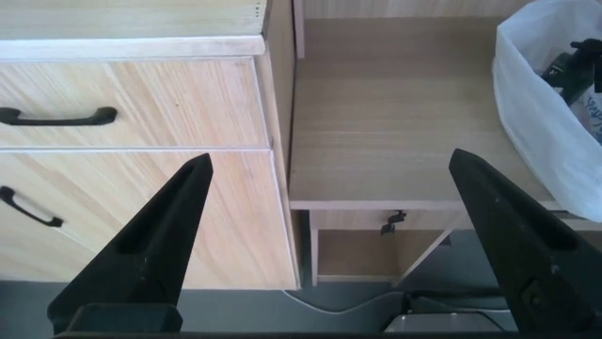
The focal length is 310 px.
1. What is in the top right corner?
It is a white plastic bag with dark items inside.
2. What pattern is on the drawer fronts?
Light wood grain
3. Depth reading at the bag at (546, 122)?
0.404 m
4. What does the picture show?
Two black gripper fingers face light wooden furniture with dark handles, with a white bag holding dark items on a shelf and cables on the grey floor.
